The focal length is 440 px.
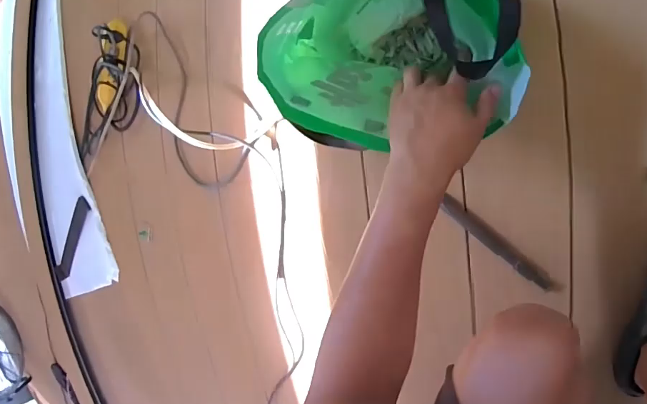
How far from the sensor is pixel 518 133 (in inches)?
21.76

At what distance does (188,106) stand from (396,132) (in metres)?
0.52

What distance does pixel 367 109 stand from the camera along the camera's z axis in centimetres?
50.6

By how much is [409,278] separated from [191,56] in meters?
0.62

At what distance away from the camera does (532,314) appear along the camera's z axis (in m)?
0.37

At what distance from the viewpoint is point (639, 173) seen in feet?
1.56

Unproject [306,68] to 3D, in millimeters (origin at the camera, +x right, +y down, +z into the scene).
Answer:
(-24, -166, 535)

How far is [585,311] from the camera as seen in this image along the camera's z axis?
0.55m

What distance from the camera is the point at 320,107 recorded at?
0.50 metres

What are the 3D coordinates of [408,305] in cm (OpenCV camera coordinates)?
(7.5, 9.7, 39.6)

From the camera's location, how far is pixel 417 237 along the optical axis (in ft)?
1.29

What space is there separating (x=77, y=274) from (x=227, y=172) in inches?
27.78

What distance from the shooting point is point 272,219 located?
2.501ft

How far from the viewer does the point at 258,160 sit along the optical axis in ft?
2.47

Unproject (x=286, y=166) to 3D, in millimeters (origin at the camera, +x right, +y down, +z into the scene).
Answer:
(-62, -57, 727)
